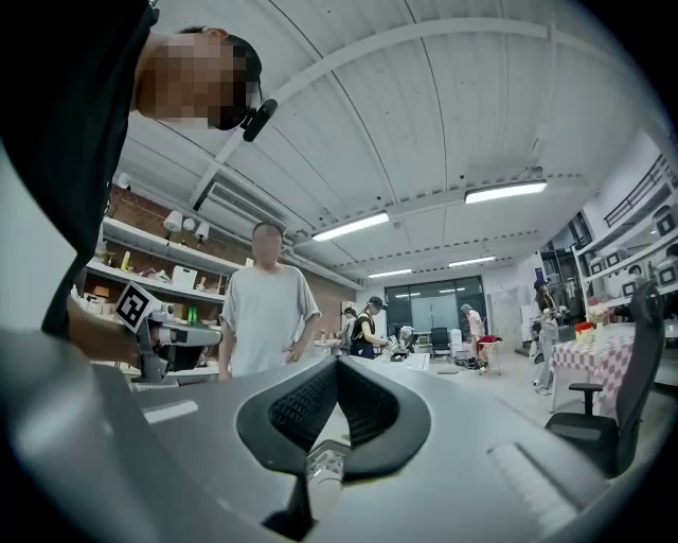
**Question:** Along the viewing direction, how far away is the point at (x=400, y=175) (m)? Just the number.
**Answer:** 1.736

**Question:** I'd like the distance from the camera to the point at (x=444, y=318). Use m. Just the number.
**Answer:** 4.284

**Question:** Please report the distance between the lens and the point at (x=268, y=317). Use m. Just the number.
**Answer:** 0.829

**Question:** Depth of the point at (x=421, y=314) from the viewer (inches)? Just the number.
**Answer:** 182.8

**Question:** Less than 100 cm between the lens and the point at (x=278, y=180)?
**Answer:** No

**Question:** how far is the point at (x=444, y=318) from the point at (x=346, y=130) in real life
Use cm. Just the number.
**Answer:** 516.0

